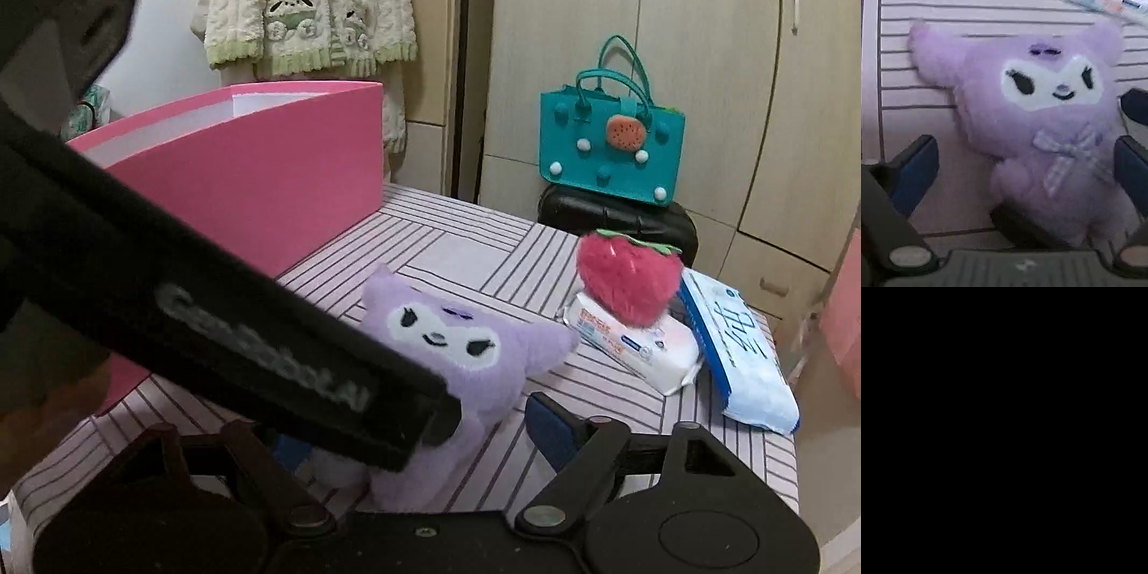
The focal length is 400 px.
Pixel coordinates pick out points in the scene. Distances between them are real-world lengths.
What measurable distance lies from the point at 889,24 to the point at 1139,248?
0.171 metres

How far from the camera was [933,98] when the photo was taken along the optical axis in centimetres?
18.2

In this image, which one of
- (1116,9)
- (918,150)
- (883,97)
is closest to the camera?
(918,150)

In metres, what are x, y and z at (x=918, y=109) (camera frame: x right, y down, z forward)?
(-0.039, -0.015, 0.178)

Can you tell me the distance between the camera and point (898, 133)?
171 millimetres

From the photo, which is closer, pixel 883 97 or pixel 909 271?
pixel 909 271

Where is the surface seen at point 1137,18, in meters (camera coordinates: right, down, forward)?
(0.085, -0.077, 0.231)

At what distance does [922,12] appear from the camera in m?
0.200

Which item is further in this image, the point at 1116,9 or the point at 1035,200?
the point at 1116,9

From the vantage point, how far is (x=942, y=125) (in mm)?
178

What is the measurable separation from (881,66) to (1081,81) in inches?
3.73

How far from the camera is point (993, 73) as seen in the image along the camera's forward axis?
154mm

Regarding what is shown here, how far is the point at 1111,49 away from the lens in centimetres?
18.1

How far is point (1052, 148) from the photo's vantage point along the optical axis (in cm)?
14.8

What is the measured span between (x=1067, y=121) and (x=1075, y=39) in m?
0.044

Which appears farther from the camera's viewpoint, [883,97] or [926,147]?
[883,97]

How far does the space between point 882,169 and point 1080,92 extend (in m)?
0.087

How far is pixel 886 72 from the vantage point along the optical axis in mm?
181

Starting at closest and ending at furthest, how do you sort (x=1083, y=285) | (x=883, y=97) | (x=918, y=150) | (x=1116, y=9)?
(x=1083, y=285) < (x=918, y=150) < (x=883, y=97) < (x=1116, y=9)

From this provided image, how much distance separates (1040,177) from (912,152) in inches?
1.87

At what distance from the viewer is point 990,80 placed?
0.153 m

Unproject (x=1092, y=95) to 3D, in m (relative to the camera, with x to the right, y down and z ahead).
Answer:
(0.037, -0.020, 0.160)

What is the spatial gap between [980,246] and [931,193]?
3.0 centimetres
